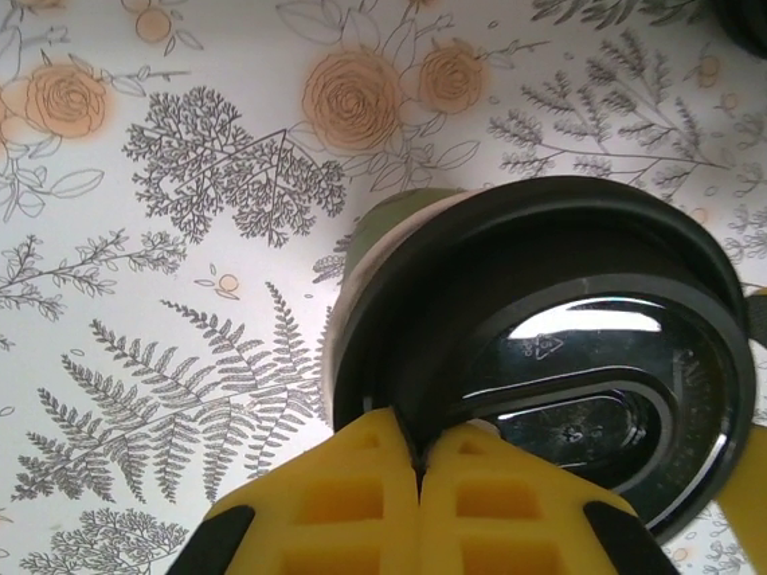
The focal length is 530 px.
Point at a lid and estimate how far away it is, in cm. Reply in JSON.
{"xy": [560, 309], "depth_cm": 8.5}
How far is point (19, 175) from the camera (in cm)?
19.6
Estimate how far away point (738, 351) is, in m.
0.09
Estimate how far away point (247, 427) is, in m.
0.24
